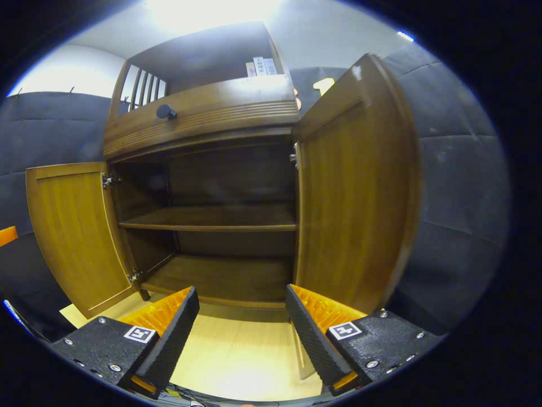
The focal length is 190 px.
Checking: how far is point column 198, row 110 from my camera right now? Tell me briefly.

Roughly 32.5 cm.

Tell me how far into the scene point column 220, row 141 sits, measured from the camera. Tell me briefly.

Maybe 36.1 cm.

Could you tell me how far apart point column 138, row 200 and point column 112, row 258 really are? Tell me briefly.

Estimated: 25.6 cm.

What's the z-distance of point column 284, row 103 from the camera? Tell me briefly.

Looks like 31.5 cm.

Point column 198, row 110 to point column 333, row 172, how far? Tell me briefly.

roughly 32.3 cm

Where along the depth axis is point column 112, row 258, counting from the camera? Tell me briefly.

Around 36.1 cm.

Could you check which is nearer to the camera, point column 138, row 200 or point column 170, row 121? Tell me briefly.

It's point column 170, row 121.

